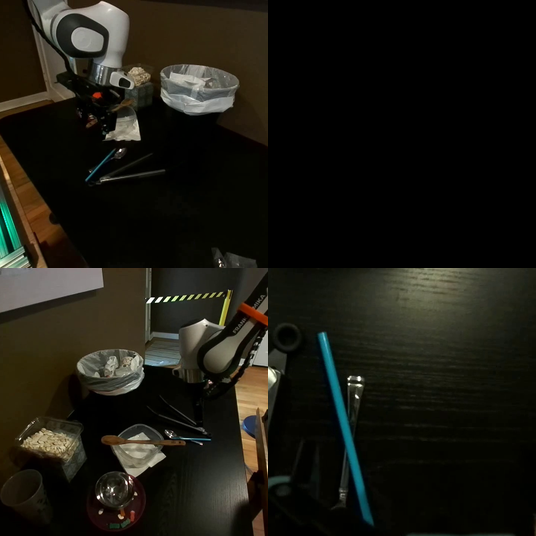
Measured in 3D, the distance from the blue pen @ <343, 419> to the point at <382, 470> is 5.8 cm.
The z-distance from the camera to the point at <515, 314> is 31.8 cm.
Along the camera's viewing axis, the blue pen @ <343, 419> is 27.4 cm out.
The image puts the metal teaspoon @ <355, 392> at a depth of 28.5 cm.
The image puts the point at <382, 470> at a depth of 30.2 cm.
The straight-line distance between the point at <471, 369> and the metal teaspoon @ <355, 392> is 9.7 cm.
